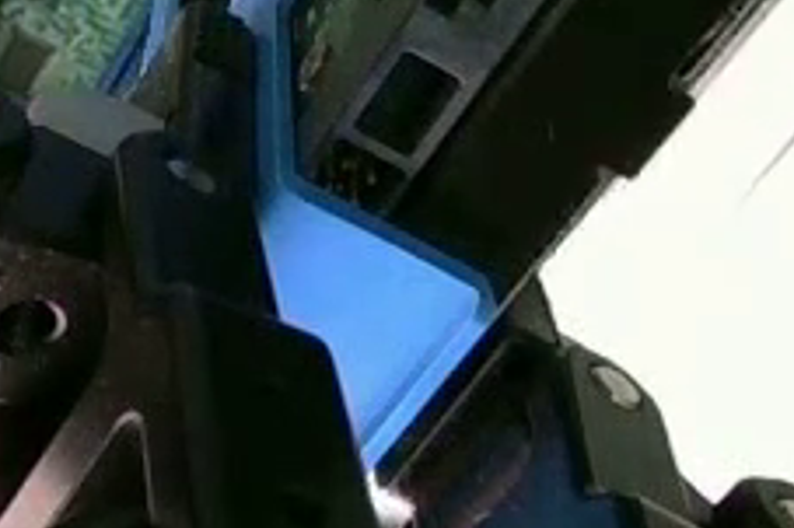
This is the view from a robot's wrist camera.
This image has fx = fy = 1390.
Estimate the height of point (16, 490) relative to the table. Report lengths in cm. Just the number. 35.7
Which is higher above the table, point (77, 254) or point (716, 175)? point (77, 254)
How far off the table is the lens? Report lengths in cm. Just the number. 43.8
